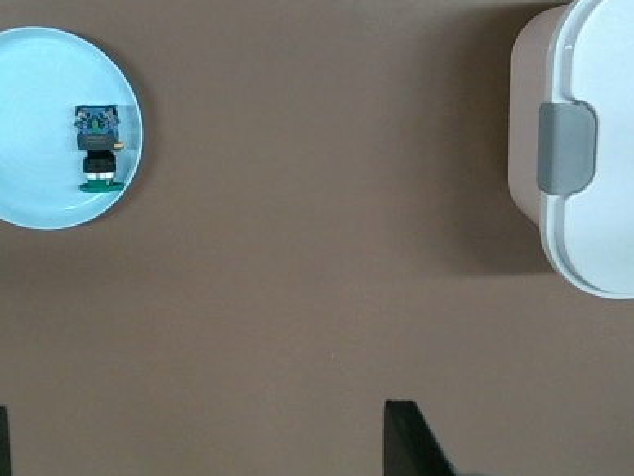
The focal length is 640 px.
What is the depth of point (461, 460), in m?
0.663
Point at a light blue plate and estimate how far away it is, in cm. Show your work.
Pixel: (12, 97)
Opposite edges: (40, 26), (40, 228)
Size in the image = 228 − 26 = 202 px
Actual size ≈ 18.4 cm
Distance from the camera = focal length × actual size / size in the image = 640 × 18.4 / 202 = 58.3 cm
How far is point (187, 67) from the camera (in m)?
0.576
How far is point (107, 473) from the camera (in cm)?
66.9
